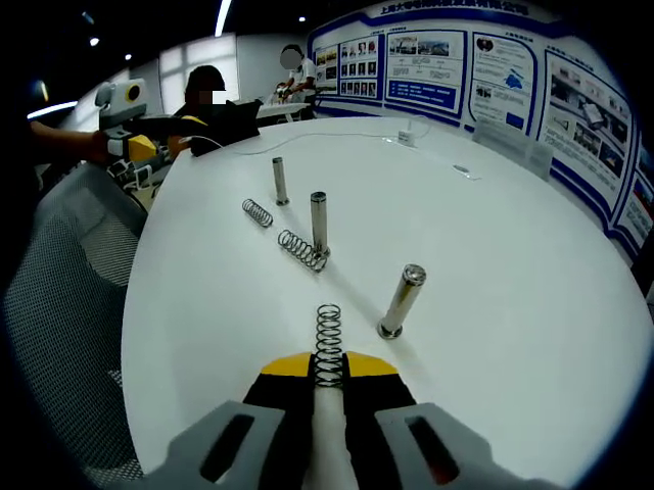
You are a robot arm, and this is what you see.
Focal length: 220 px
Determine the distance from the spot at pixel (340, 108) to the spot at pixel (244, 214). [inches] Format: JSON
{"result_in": 158.0}

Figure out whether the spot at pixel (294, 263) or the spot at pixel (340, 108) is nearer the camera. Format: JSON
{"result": "spot at pixel (294, 263)"}

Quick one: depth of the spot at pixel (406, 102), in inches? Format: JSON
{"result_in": 82.6}

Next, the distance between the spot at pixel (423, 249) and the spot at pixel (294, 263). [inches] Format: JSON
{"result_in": 4.8}

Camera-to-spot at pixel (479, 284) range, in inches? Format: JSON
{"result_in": 6.3}

